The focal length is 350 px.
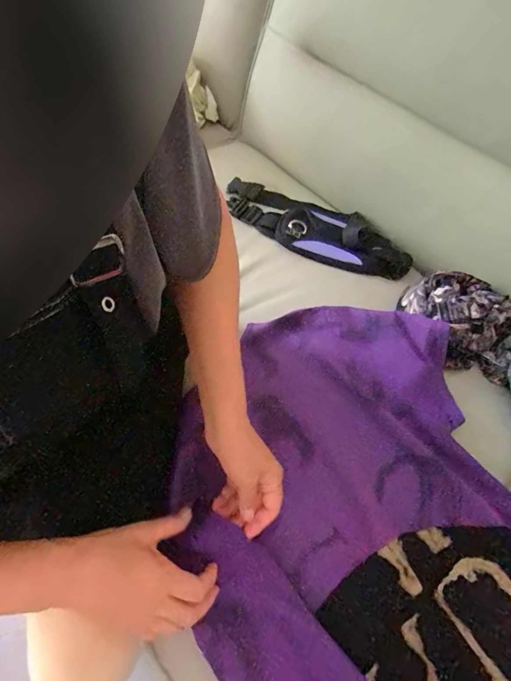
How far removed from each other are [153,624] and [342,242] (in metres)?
0.604

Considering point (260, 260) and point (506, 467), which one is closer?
point (506, 467)

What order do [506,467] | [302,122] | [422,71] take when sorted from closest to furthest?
[506,467] → [422,71] → [302,122]

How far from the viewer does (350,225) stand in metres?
0.659

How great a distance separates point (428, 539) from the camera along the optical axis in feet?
1.410

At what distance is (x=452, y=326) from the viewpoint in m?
0.515

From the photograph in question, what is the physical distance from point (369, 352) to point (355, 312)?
0.237 feet

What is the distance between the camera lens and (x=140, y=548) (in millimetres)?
342

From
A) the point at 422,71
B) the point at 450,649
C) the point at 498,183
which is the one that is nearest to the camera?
the point at 450,649

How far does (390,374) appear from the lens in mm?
511

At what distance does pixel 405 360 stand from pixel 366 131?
0.485 meters

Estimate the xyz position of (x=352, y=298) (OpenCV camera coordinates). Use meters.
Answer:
(0.178, -0.077, 0.641)

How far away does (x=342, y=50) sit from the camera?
737mm

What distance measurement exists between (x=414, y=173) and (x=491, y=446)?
50.3cm

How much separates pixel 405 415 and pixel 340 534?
0.177 m

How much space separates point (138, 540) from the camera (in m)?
0.345

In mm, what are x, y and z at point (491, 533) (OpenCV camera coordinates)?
(284, 233, 422)

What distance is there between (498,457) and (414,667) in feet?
0.929

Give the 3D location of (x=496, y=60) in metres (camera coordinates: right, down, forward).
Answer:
(0.301, -0.349, 0.437)

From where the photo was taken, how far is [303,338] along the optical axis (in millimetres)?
557

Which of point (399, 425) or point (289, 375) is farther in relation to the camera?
point (289, 375)

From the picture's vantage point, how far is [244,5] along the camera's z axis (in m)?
0.730

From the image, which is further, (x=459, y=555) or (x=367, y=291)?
(x=367, y=291)
